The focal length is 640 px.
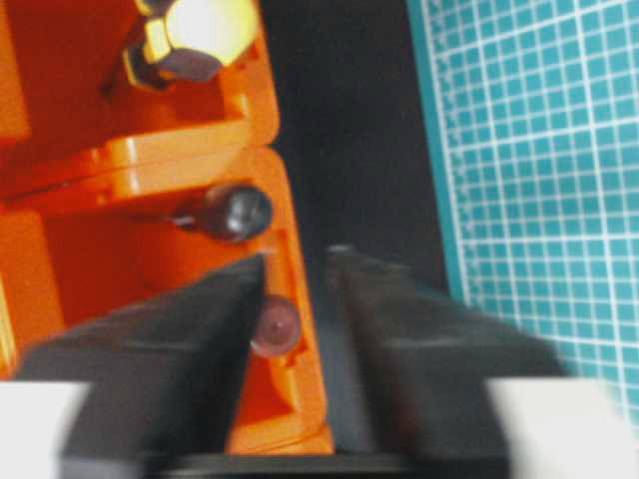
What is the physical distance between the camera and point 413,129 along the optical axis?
0.358 m

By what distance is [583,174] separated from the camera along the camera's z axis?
0.289 metres

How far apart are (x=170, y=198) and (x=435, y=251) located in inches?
6.78

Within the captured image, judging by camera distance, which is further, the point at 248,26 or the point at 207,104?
the point at 207,104

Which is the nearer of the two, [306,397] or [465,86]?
[306,397]

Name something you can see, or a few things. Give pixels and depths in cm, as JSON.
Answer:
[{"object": "orange bin", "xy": [120, 160], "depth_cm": 21.5}, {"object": "red screwdriver", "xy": [275, 329], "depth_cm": 19.7}]

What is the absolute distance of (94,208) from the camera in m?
0.241

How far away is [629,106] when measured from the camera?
0.884 feet

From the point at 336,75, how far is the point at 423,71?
67 mm

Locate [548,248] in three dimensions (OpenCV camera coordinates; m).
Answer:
(0.117, 0.007, 0.309)

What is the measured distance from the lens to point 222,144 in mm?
220

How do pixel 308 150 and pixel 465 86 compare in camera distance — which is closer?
pixel 465 86

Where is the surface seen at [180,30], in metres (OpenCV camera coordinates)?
(-0.038, -0.060, 0.187)

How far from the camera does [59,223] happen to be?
1.109 ft

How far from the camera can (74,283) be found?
342 millimetres

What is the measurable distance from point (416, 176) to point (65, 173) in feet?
0.635

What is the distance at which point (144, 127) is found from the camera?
324 mm

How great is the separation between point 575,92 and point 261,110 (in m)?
0.152
